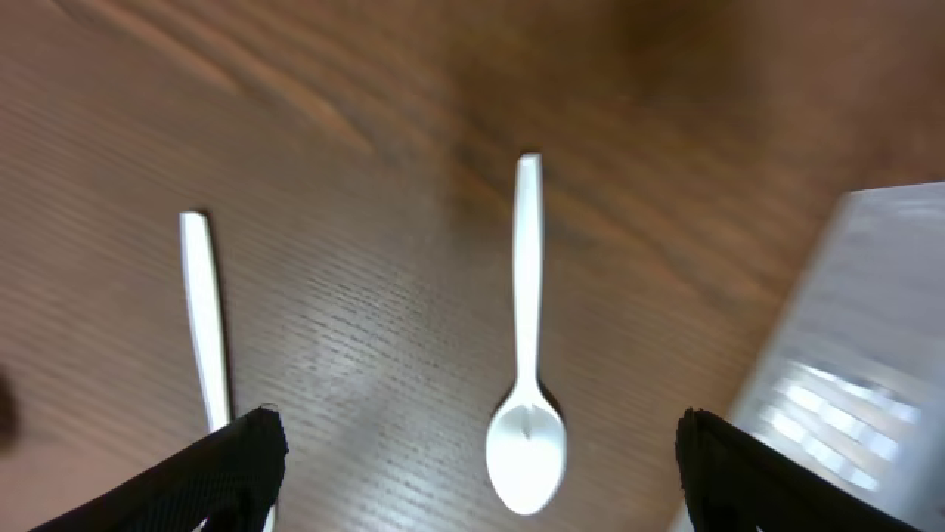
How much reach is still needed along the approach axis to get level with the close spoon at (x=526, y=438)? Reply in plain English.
Measured along the approach axis, the fingertips are short of the close spoon at (x=526, y=438) by 9.4 cm.

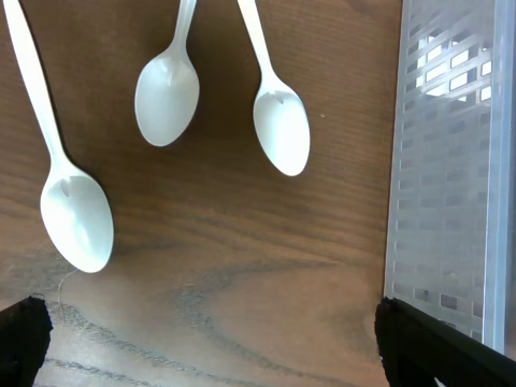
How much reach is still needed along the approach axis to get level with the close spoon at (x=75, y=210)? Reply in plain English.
Measured along the approach axis, the fingertips are short of the close spoon at (x=75, y=210) by 10.3 cm.

